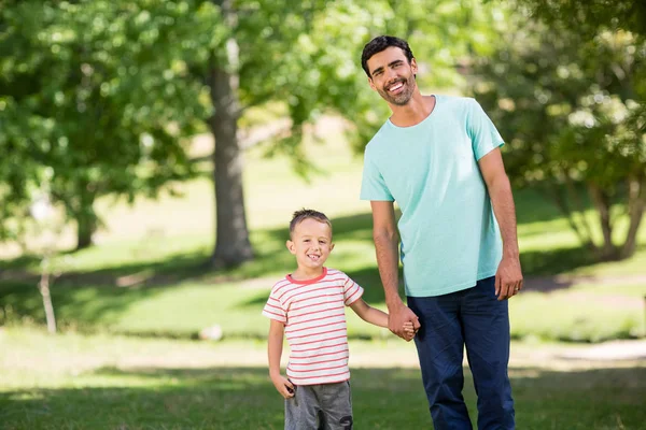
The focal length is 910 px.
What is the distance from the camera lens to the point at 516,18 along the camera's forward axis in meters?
21.0

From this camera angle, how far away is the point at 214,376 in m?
10.6

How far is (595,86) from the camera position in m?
21.0

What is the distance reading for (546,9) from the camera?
784cm

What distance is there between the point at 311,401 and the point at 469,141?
1484 millimetres

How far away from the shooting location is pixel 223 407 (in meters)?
7.11

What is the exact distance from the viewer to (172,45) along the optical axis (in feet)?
61.7

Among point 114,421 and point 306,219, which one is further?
point 114,421

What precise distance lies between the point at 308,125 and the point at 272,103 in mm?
3683

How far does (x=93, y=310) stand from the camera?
20.7m

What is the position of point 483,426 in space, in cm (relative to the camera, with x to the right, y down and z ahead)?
(78, 103, 444)

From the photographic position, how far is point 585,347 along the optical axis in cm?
1526

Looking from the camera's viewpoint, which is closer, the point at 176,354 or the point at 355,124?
the point at 176,354

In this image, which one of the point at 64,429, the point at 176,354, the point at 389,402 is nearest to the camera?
the point at 64,429

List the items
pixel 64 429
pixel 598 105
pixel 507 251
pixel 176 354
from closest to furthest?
pixel 507 251, pixel 64 429, pixel 176 354, pixel 598 105

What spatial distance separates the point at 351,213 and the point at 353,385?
81.1ft

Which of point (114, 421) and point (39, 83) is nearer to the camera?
point (114, 421)

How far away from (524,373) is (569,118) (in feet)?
33.4

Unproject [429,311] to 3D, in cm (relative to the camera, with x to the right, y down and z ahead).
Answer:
(51, 47, 444)

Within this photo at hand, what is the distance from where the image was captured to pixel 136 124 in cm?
2125

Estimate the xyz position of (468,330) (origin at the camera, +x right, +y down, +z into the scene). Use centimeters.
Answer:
(70, 56, 440)

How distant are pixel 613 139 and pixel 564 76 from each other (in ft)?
37.6

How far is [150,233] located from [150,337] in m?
12.4
